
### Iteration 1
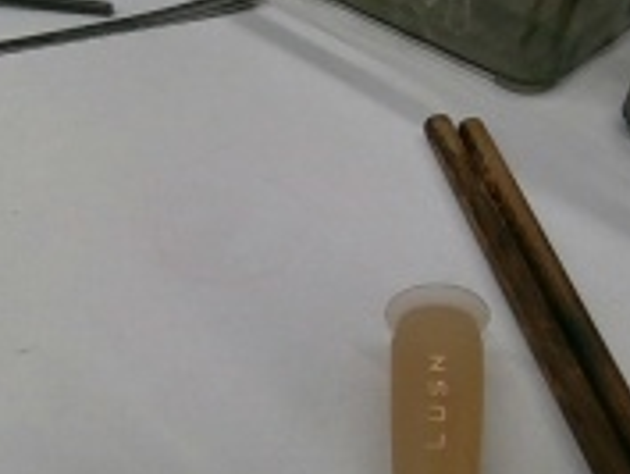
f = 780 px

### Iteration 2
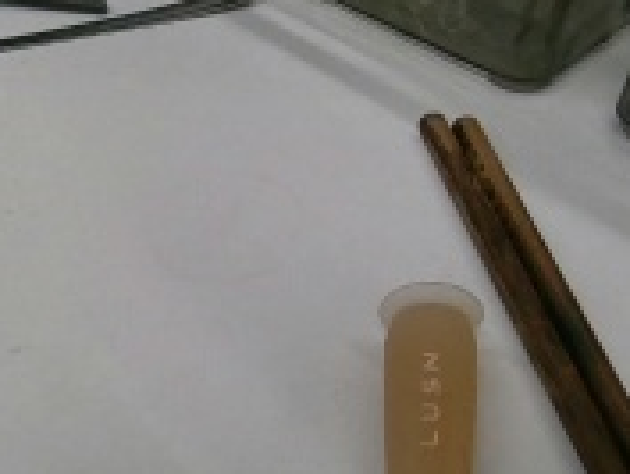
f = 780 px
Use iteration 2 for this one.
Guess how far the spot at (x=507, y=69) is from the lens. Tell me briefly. About 22.8 centimetres.
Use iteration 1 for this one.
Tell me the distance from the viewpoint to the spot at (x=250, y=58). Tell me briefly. Depth: 24.9 centimetres.

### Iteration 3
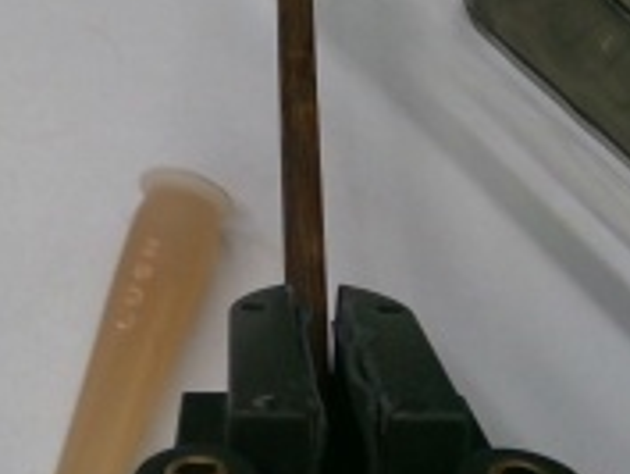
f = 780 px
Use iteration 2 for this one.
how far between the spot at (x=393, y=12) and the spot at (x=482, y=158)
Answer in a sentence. It's about 7.0 centimetres.

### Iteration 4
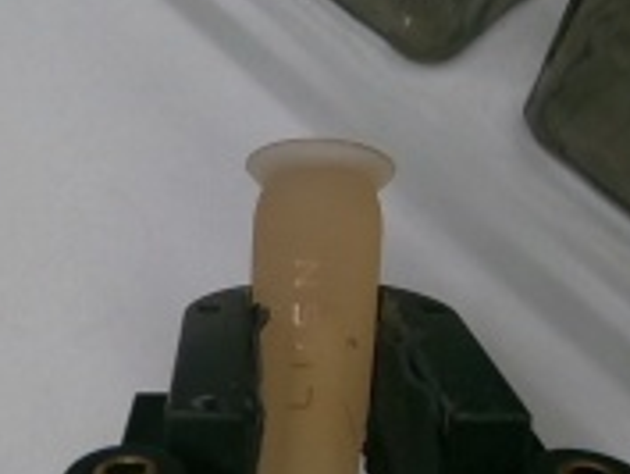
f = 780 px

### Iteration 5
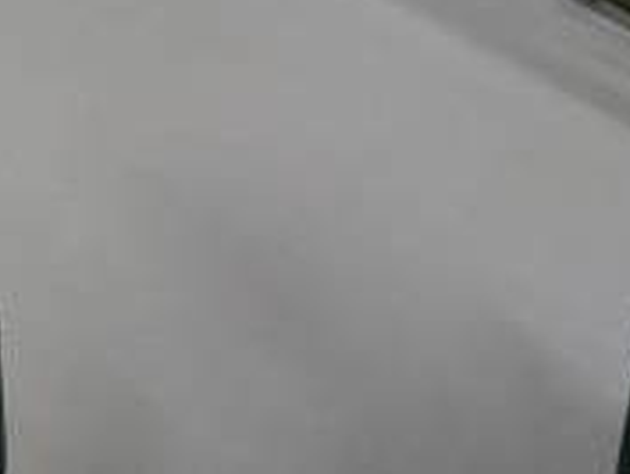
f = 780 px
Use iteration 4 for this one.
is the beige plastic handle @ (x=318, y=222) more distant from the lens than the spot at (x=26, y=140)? no

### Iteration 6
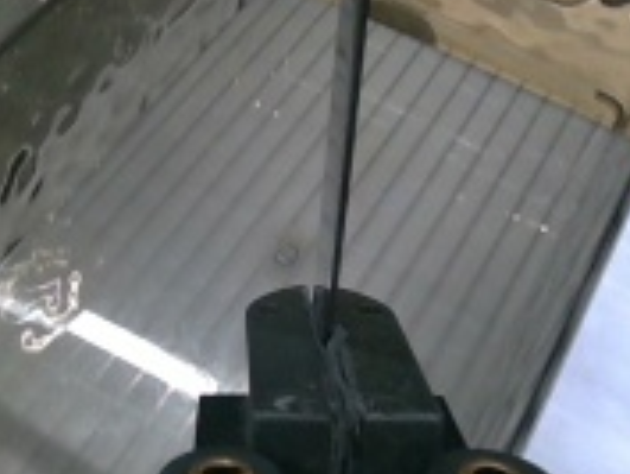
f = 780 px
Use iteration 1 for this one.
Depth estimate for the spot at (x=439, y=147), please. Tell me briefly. Somewhere near 21.2 centimetres.
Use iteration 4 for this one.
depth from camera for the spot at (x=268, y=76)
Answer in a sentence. It's roughly 19.0 centimetres from the lens.
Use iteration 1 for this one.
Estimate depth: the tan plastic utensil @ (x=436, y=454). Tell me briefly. About 13.6 centimetres.
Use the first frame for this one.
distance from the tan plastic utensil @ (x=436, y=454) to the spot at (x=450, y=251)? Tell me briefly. About 6.4 centimetres apart.
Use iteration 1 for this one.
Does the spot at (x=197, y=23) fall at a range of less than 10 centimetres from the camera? no
